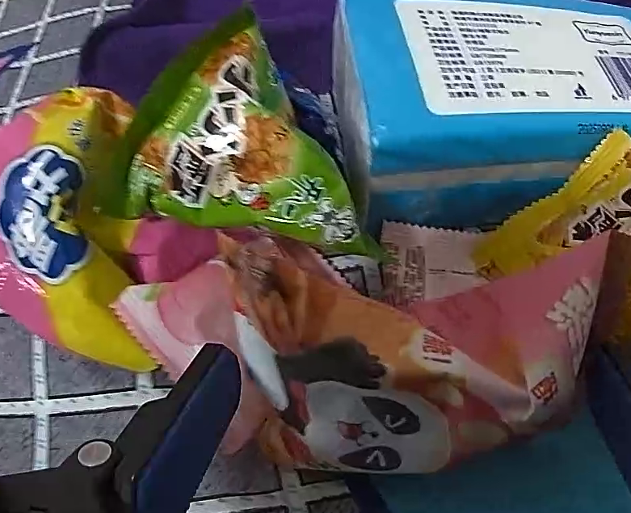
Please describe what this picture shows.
The picture shows several colourful snack packets and a blue-and-white pack gathered on a grey surface with white grid lines, with the dark jaws of a gripper in the foreground.
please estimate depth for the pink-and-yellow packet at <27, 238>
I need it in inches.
5.0 in
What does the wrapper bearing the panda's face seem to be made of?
It seems to be made of thin, flexible plastic film.
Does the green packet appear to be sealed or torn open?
The green packet appears to be sealed.
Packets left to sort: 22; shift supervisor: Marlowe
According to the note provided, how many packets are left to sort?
There are 22 packets left to sort.
